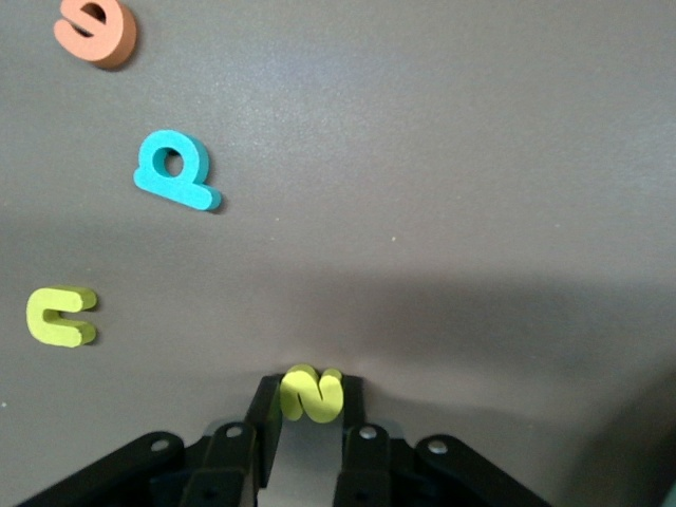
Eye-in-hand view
1. what depth is the spot seen at (174, 170) at
Answer in centimeters. Answer in JSON.
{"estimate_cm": 15.7}
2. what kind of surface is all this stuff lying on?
it's a plain, smooth grey surface with a slight sheen.
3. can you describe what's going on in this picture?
a black two-fingered gripper is at the bottom of the view with a small yellow-green letter-like piece between its fingertips. off to the left, an orange, a blue and another yellow-green letter-shaped piece are spread out on a plain grey surface. shadows fall across the lower right, and a bit of something teal pokes in at the corner.
4. How far off is the orange letter seen at (96, 27) from whoever took this picture, in centimeters? Answer in JSON.
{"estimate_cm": 14.6}
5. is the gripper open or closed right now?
it's partly closed, with its fingers around a small yellow-green piece.
6. Tell me how far into the scene the surface at (258, 246) sits, measured from the camera. Answer in centimeters. Answer in JSON.
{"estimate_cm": 15.7}
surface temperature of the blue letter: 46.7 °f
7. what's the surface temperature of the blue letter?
the blue letter's surface temperature is 46.7 °f.
8. For the surface at (255, 412) and the surface at (339, 372), whose distance to the camera is larger? Answer in JSON.
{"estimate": "surface at (339, 372)"}
